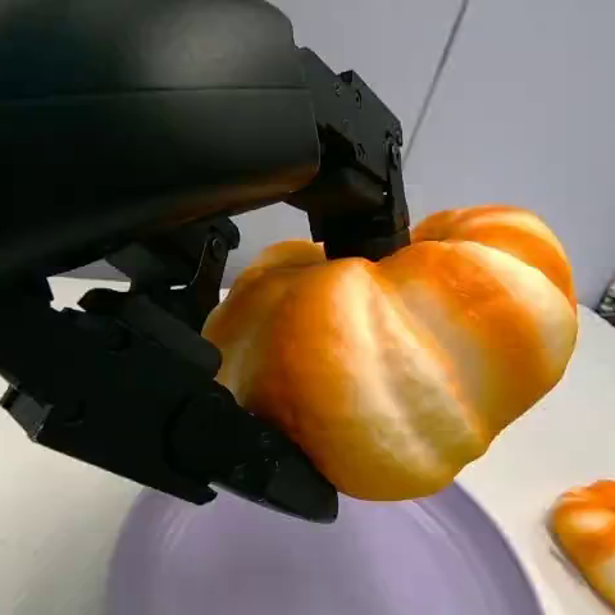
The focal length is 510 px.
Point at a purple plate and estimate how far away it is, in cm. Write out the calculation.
Position in the image: (432, 556)
Opposite edges: (117, 549), (510, 549)
Span in pixels = 510 − 117 = 393 px
Real span ≈ 20.2 cm
Distance from the camera = focal length × real span / span in pixels = 510 × 20.2 / 393 = 26.2 cm
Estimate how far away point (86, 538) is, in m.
0.240
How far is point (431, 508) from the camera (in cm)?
30.5
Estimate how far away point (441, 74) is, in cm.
47.4
